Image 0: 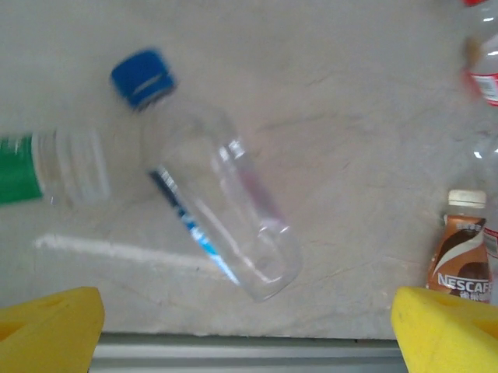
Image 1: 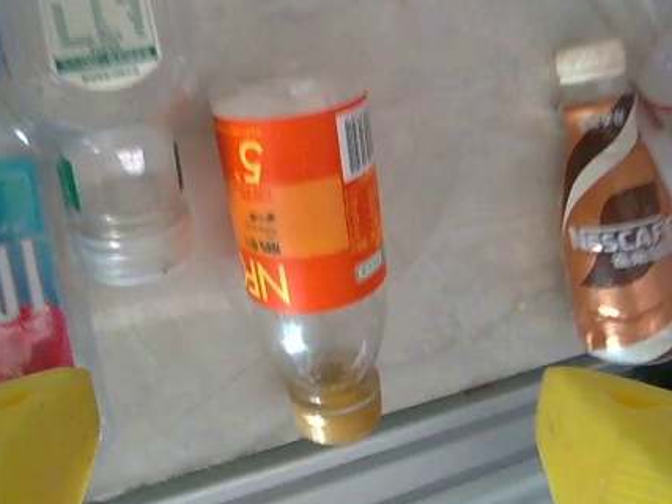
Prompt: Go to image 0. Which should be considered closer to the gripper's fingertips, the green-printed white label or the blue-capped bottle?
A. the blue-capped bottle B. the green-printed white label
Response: B.

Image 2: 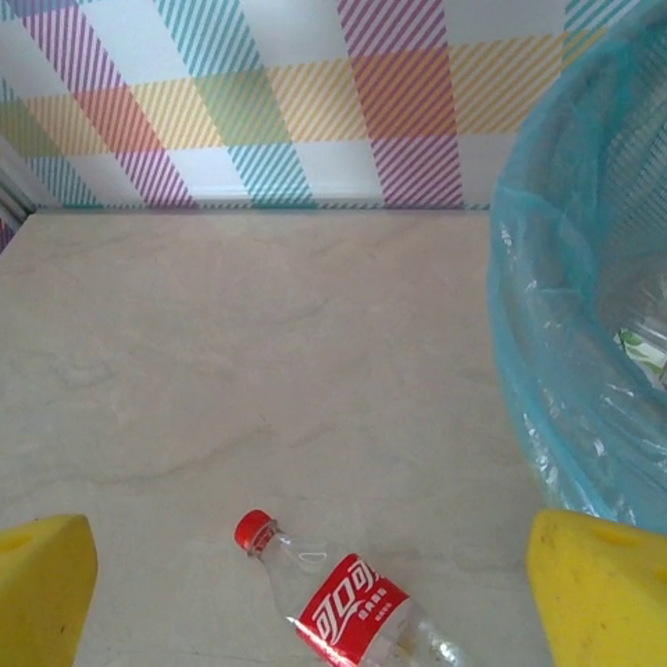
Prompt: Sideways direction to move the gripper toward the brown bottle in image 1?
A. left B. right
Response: B.

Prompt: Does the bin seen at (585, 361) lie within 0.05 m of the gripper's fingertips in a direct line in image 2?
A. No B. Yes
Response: A.

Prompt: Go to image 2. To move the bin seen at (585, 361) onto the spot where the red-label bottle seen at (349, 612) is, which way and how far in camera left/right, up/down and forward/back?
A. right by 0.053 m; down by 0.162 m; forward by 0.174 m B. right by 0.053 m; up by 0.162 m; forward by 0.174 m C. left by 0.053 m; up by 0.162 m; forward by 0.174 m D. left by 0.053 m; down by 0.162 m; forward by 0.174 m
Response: D.

